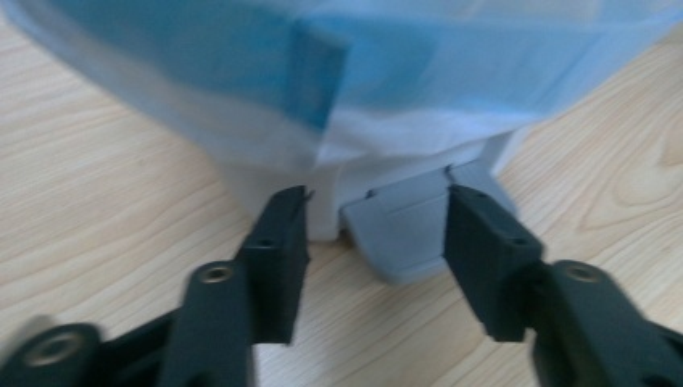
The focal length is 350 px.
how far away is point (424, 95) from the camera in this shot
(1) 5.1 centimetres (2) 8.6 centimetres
(2) 8.6 centimetres
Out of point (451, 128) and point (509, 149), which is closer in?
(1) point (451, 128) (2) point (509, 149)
(1) point (451, 128)
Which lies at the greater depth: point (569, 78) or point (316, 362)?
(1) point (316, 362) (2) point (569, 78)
(1) point (316, 362)
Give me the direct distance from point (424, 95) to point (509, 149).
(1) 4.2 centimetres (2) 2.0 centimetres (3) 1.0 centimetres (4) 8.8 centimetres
(4) 8.8 centimetres
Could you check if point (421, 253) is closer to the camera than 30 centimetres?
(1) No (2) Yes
(2) Yes
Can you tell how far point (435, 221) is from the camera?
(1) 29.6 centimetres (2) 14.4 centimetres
(2) 14.4 centimetres
